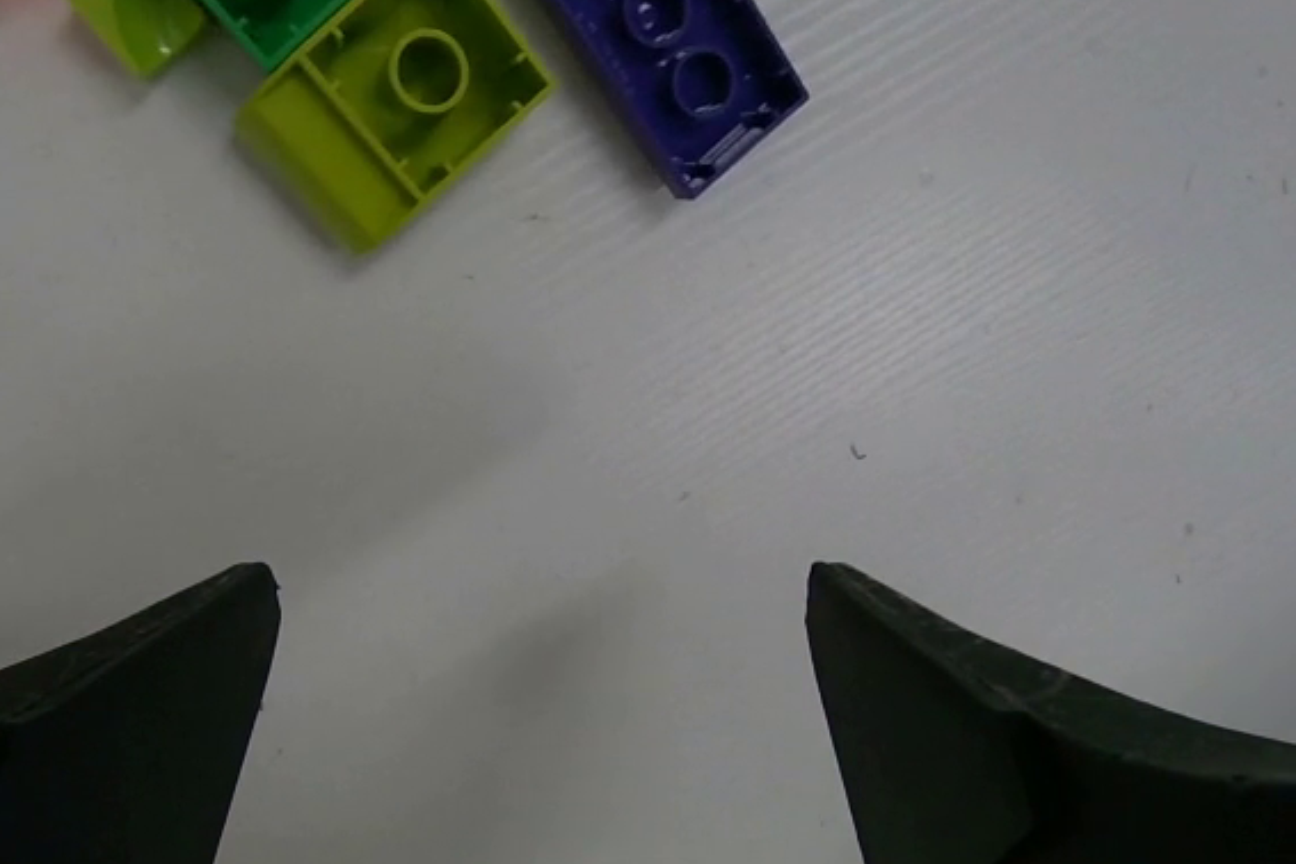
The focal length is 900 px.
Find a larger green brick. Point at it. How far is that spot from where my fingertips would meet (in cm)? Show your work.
Where the fingertips would meet: at (535, 583), depth ≈ 14.9 cm
Larger green brick: at (410, 85), depth ≈ 15.5 cm
Ahead = object depth − fingertip depth = 15.5 − 14.9 = 0.6 cm
Right of the fingertips ≈ -2.2 cm
Down from the fingertips ≈ -8.6 cm
Total distance = √(ahead² + right² + down²) = √(0.6² + (-2.2)² + (-8.6)²) = 8.9 cm
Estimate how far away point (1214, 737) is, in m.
0.075
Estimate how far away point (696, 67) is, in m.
0.172
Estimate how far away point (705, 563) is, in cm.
22.1
